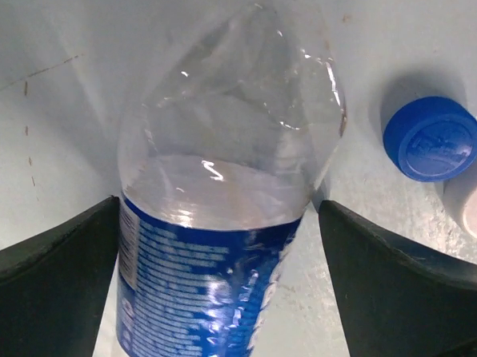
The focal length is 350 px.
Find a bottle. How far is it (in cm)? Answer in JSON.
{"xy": [234, 117], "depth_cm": 12.2}
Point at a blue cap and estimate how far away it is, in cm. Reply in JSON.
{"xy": [432, 137], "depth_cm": 12.0}
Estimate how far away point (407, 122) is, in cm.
12.0
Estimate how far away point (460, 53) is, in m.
0.12
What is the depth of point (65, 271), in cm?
9.8
